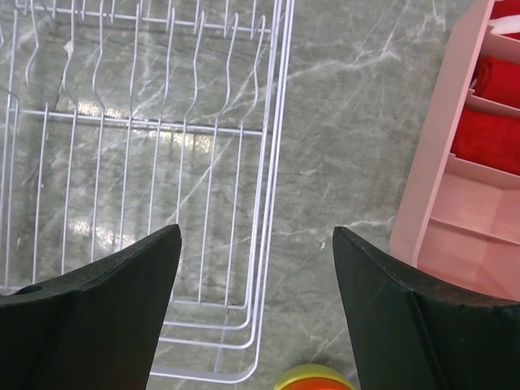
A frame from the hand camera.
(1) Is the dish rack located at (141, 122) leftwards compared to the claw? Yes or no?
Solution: Yes.
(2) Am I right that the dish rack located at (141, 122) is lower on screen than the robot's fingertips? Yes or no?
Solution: No.
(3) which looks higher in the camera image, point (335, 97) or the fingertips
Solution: Point (335, 97).
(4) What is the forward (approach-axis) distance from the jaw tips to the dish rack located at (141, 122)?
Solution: 21.1cm.
